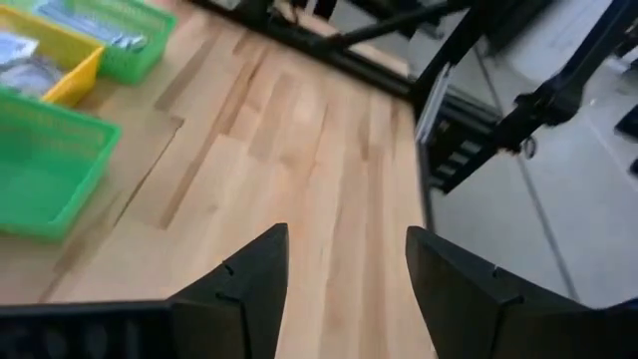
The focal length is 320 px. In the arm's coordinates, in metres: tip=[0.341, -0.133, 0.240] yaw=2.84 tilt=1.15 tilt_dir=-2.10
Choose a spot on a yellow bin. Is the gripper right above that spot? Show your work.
Yellow bin: pixel (74, 50)
Spot straight below the gripper: below the image
Offset right in the image ≈ -0.229 m
Offset up in the image ≈ 0.289 m
Image right, in the arm's axes = (cos(yaw), sin(yaw)) = (cos(2.84), sin(2.84)) = (-0.955, 0.297)
Image up, in the arm's axes = (-sin(yaw), cos(yaw)) = (-0.297, -0.955)
Move = offset right × image right + offset up × image up = -0.229 × (-0.955, 0.297) + 0.289 × (-0.297, -0.955) = (0.133, -0.344) m
Target = tip + move = (0.341, -0.133) + (0.133, -0.344) = (0.474, -0.477) m
Length of the move = √(0.133² + (-0.344)²) = 0.369 m
Lined up (within 0.02 m)? 0.369 ≥ 0.02, so no
